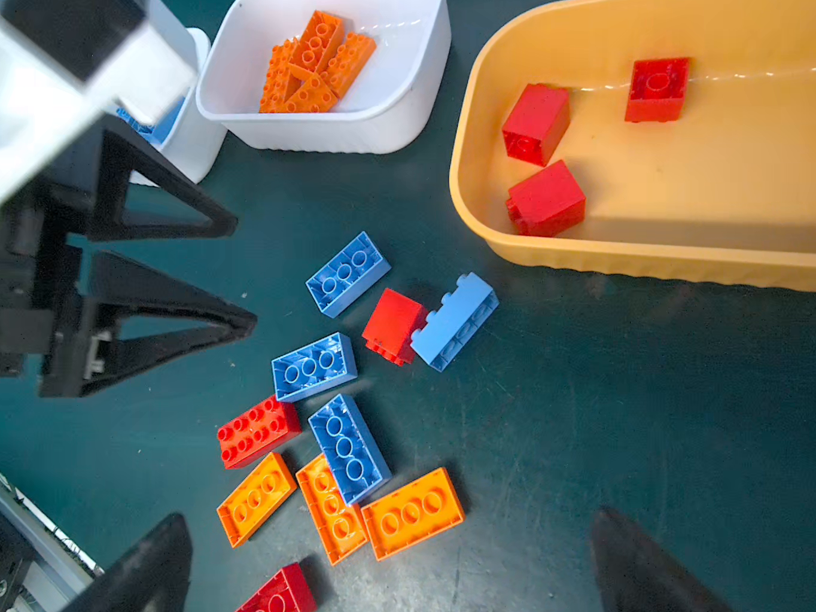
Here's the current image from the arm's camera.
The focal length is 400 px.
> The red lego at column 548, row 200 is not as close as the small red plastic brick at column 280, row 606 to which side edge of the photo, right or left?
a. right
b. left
b
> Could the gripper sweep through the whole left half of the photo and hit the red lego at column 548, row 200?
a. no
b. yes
a
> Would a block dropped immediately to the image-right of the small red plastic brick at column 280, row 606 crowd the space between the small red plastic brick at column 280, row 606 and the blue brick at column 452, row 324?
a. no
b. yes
b
